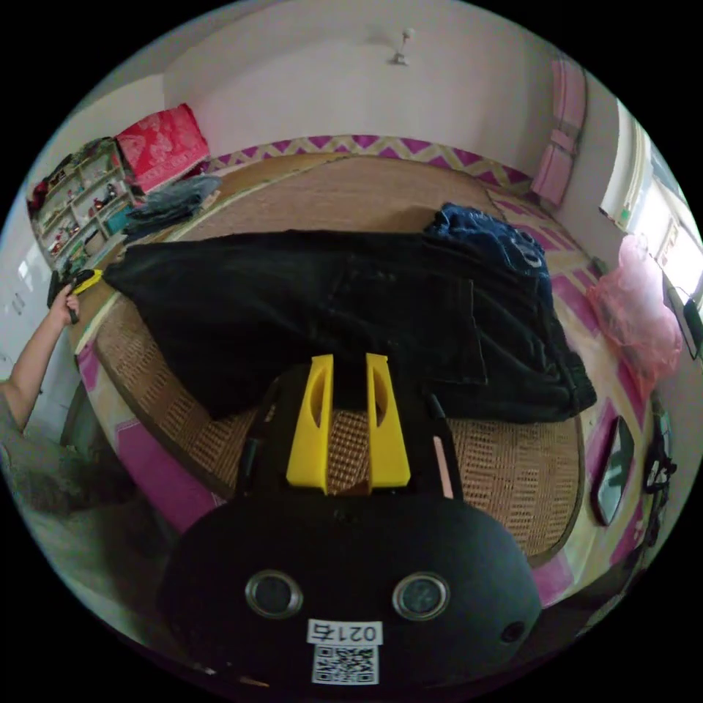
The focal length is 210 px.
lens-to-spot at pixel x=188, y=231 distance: 0.538m
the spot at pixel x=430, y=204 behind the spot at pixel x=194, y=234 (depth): 0.094m
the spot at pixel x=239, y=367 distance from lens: 0.237m
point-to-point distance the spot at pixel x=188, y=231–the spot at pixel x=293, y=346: 0.745m
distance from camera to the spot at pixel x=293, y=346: 0.241m
